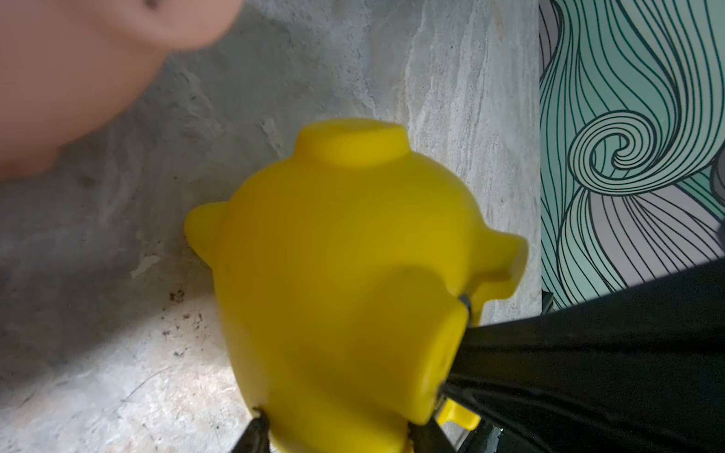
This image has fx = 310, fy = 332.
distance from camera to the spot at (564, 359) (millimeters) = 83
distance from camera to the spot at (635, 201) (millimeters) = 513
distance from camera to the spot at (200, 351) (millimeters) = 129
distance from camera to the spot at (628, 145) (millimeters) = 503
distance from camera to the spot at (403, 191) (millimeters) = 91
